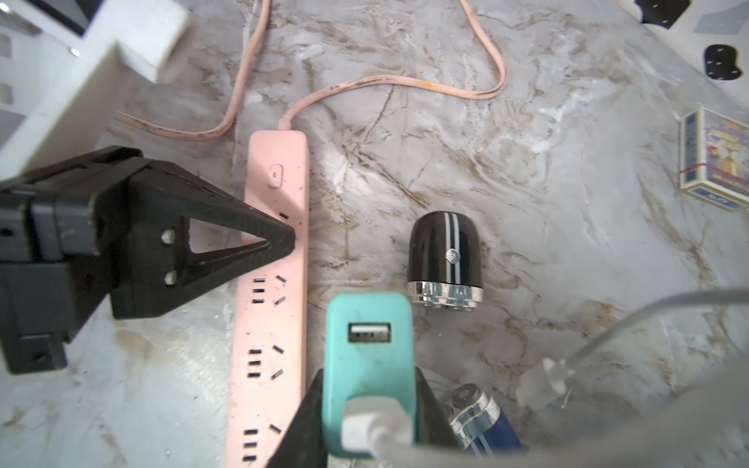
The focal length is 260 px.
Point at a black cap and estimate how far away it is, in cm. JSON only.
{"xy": [444, 259], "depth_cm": 19.2}
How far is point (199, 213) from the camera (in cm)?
12.6
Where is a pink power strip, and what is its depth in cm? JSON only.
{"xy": [271, 323], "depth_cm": 17.3}
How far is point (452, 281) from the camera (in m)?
0.187
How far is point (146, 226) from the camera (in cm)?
11.6
